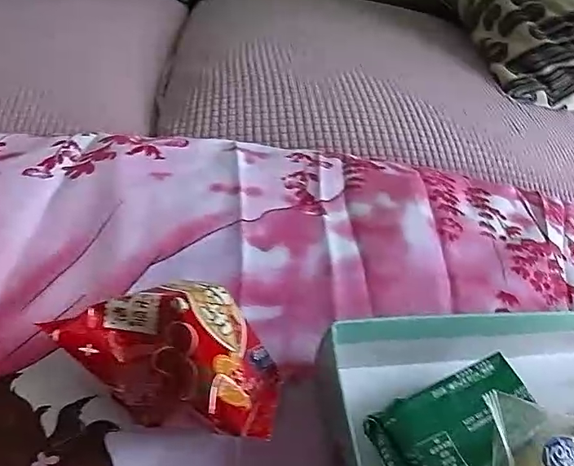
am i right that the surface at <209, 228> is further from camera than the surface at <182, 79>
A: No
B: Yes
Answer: A
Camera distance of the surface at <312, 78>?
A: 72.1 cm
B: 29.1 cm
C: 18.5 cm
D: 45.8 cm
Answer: D
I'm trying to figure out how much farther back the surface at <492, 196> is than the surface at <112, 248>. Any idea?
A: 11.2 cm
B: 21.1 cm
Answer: A
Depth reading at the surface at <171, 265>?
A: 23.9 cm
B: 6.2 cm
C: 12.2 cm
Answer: A
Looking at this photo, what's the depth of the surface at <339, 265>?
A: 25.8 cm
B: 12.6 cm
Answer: A
